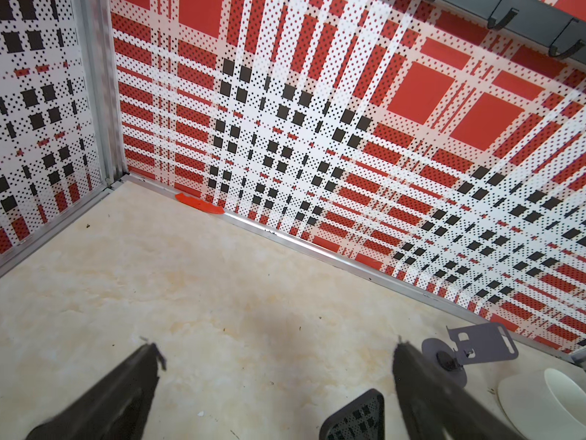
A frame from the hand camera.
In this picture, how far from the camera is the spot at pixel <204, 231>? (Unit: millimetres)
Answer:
501 millimetres
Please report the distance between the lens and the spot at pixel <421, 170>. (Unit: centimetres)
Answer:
48.4 centimetres
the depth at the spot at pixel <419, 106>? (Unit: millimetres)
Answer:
417 millimetres
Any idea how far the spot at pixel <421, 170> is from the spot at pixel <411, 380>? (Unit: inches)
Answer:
18.3 inches
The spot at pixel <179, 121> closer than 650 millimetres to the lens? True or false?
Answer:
true
